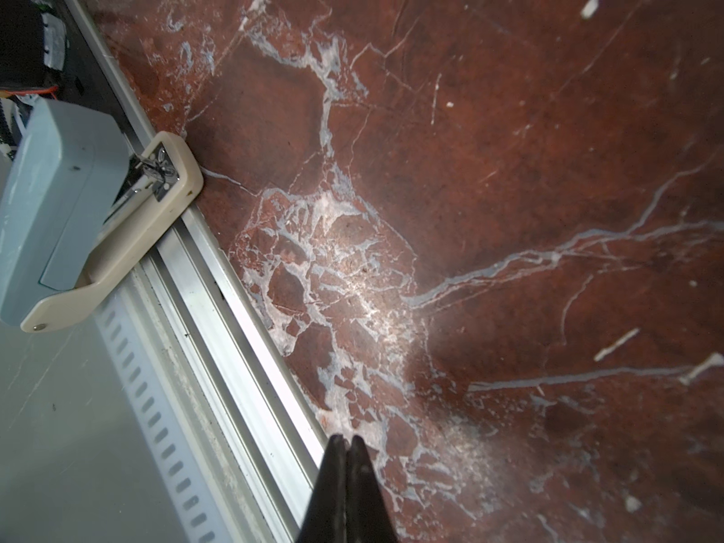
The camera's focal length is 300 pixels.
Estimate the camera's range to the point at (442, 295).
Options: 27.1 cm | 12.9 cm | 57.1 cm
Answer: 12.9 cm
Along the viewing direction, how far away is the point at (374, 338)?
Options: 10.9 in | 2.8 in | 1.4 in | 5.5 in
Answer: 5.5 in
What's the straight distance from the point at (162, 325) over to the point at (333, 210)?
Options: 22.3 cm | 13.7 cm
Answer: 13.7 cm
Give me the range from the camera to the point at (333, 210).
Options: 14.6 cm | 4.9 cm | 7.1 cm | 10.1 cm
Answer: 14.6 cm
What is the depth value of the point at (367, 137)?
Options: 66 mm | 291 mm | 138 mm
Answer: 138 mm
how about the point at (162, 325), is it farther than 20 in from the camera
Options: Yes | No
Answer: No
